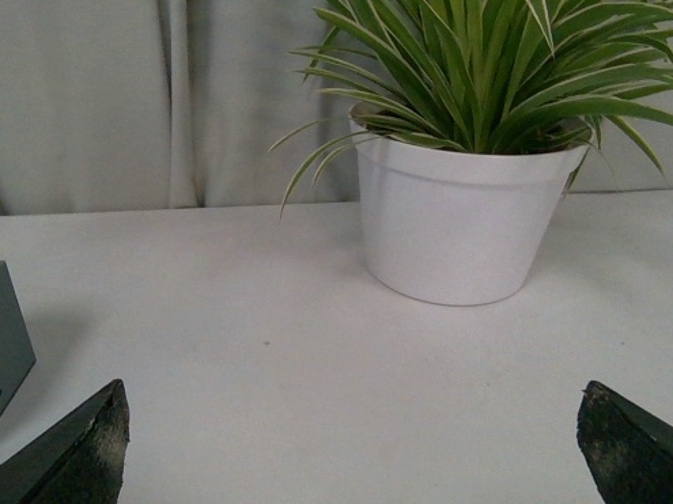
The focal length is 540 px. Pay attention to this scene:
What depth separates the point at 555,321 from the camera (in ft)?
1.431

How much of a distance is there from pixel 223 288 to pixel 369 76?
0.697ft

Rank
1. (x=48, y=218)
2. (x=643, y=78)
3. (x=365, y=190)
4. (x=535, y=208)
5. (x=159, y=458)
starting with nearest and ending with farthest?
1. (x=159, y=458)
2. (x=643, y=78)
3. (x=535, y=208)
4. (x=365, y=190)
5. (x=48, y=218)

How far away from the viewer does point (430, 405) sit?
0.346 meters

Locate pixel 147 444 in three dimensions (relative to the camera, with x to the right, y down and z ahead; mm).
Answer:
(-110, 112, 304)

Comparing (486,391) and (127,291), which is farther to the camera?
(127,291)

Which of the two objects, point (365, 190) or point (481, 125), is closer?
point (481, 125)

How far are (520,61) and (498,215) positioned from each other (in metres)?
0.104

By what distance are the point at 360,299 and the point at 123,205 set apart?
0.305m

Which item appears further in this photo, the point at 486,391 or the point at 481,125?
the point at 481,125

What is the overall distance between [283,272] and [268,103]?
190 mm

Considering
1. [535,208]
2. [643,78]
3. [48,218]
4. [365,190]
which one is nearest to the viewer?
[643,78]

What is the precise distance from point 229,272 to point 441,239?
189mm

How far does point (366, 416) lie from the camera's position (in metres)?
0.334

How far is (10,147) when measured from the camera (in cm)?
54.0

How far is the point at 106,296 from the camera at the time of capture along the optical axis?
43.7 cm

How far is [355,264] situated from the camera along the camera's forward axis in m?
0.504

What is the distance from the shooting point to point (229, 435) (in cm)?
31.4

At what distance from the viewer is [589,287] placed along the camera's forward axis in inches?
19.09

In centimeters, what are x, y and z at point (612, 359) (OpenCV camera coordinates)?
(19.7, 7.7, 39.7)

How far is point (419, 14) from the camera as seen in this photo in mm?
400

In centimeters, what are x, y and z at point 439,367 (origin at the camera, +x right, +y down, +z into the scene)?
(7.1, 8.1, 38.0)

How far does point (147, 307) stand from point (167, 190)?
0.195 m
